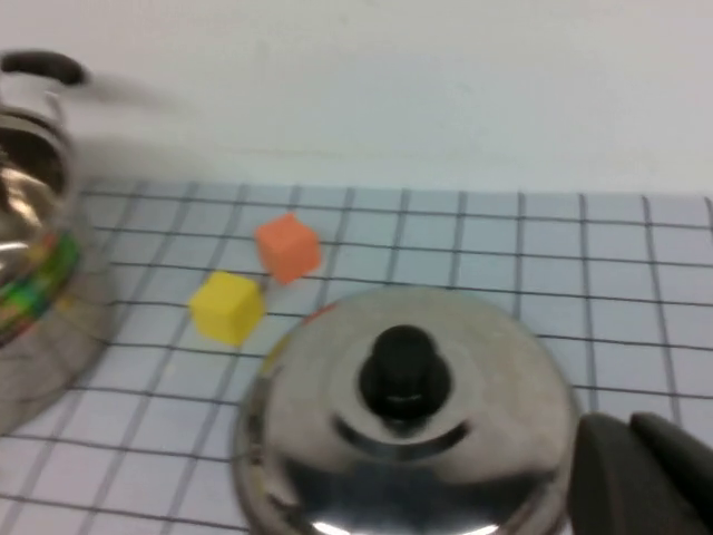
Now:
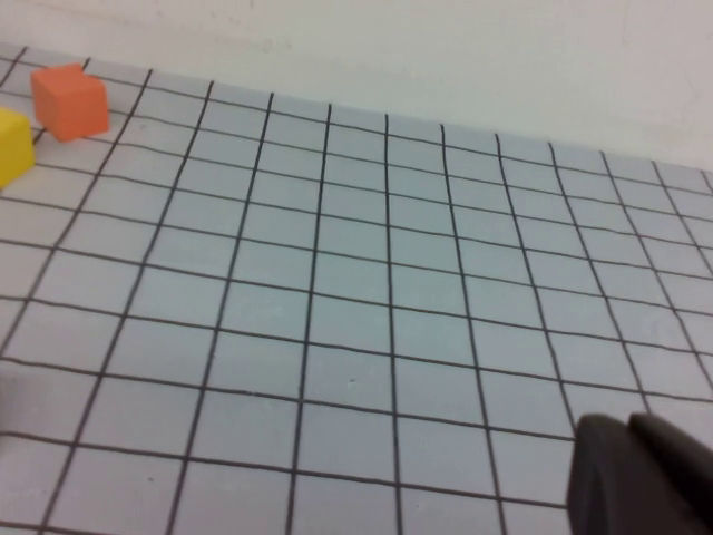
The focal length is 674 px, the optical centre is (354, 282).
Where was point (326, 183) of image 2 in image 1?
[524, 293]
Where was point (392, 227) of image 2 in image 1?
[598, 343]
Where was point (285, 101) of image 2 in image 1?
[476, 200]
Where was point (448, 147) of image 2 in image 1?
[656, 226]
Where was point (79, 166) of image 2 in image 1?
[299, 311]
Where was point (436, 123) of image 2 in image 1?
[638, 195]
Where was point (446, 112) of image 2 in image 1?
[648, 184]
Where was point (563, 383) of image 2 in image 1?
out of view
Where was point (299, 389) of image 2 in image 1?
out of view
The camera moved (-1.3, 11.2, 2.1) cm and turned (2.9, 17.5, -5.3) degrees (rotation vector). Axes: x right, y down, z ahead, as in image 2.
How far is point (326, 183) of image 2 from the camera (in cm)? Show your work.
In image 1: (524, 293)
Lens distortion: small
Corrected for the turn = (524, 293) rotated by (-2.9, -17.5, 5.3) degrees = (312, 332)
Shift in y = 332 - 183 = 149 px
Pixels from centre = 332 - 282 = 50 px
Depth = (focal length * move down - pixels from centre * move ahead) / shift = (674 * 11.2 - 50 * 2.1) / 149 = (7548.8 - 105) / 149 = 7443.8 / 149 = 50.0 cm
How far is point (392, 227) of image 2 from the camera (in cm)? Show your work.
In image 1: (598, 343)
Lens distortion: small
Corrected for the turn = (598, 343) rotated by (-2.9, -17.5, 5.3) degrees = (376, 385)
Shift in y = 385 - 227 = 158 px
Pixels from centre = 385 - 282 = 103 px
Depth = (focal length * move down - pixels from centre * move ahead) / shift = (674 * 11.2 - 103 * 2.1) / 158 = (7548.8 - 216.3) / 158 = 7332.5 / 158 = 46.4 cm
